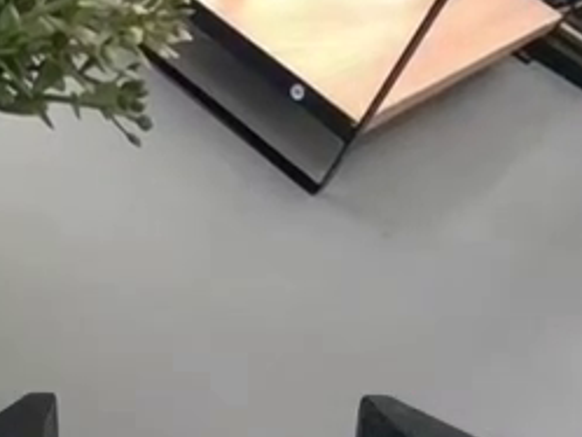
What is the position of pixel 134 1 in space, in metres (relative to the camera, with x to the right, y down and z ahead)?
(-0.034, -0.046, 0.163)

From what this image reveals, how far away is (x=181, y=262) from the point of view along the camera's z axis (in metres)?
0.31

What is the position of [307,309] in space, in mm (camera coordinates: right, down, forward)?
(6, 39, 326)

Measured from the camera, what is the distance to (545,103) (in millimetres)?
602

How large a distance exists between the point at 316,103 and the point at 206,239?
98 mm

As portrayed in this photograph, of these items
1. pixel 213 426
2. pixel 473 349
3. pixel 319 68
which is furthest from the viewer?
pixel 319 68

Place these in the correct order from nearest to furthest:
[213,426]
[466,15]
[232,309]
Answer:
1. [213,426]
2. [232,309]
3. [466,15]

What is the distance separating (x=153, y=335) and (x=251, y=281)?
0.190 feet

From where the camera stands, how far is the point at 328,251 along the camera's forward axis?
0.36 meters

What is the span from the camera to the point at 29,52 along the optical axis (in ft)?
0.46

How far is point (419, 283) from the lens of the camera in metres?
0.37

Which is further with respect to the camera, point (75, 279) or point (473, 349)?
point (473, 349)

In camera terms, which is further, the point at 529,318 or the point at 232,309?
the point at 529,318

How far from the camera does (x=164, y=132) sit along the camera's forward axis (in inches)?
14.60

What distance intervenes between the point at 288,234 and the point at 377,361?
0.07 metres

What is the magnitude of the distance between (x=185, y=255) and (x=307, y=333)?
0.06 meters

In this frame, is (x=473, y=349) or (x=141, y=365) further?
(x=473, y=349)

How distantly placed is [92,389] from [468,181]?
0.929 feet

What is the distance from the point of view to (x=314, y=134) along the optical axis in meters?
0.42

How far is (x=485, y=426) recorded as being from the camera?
12.75 inches

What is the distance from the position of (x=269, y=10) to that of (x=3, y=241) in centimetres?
21.1

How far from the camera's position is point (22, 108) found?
6.03 inches

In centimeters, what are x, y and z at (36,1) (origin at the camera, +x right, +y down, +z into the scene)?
(-4.9, -4.2, 14.5)
